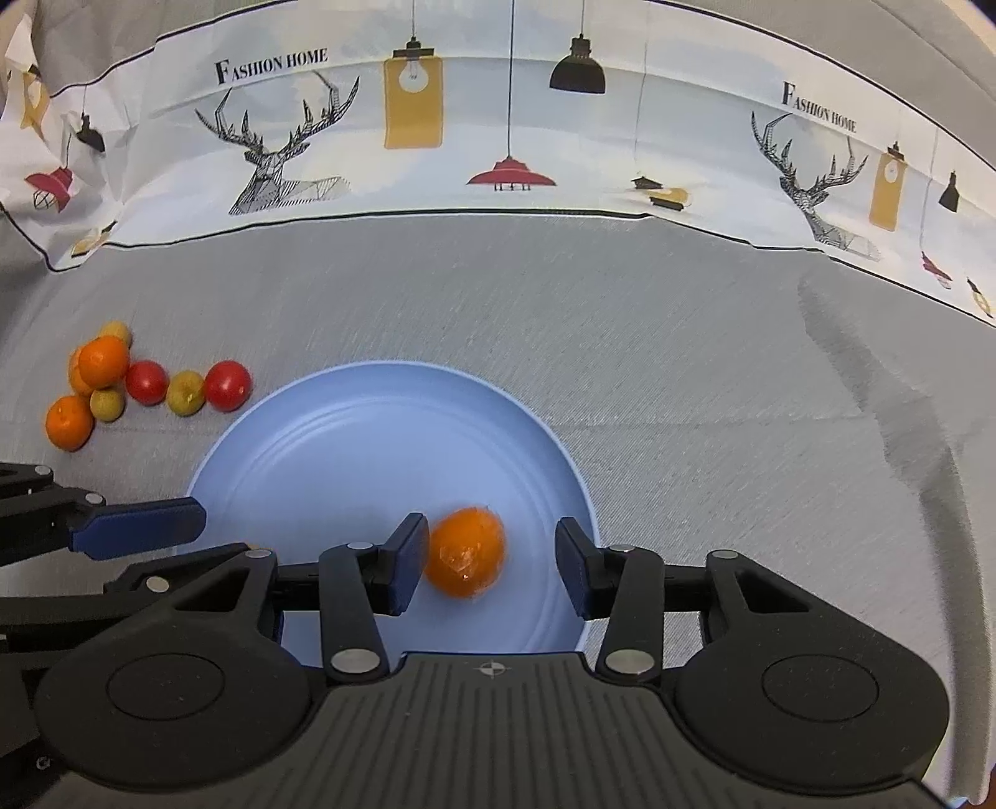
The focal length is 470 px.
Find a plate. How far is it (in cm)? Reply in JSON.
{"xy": [330, 462], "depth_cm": 23.4}
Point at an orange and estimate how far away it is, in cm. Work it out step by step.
Location: (465, 563)
Endpoints: (459, 597), (473, 506)
Apparent size = sqrt((473 - 459)^2 + (597 - 506)^2) = 92 px
Real size ≈ 3.9 cm
Distance from the camera = focal length * real size / apparent size = 470 * 3.9 / 92 = 19.9 cm
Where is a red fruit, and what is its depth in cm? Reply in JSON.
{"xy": [226, 383], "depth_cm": 24.8}
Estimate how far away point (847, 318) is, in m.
0.306
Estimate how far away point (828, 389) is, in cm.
28.0
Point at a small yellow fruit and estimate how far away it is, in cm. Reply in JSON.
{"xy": [105, 402], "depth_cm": 23.2}
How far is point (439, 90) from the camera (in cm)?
39.1
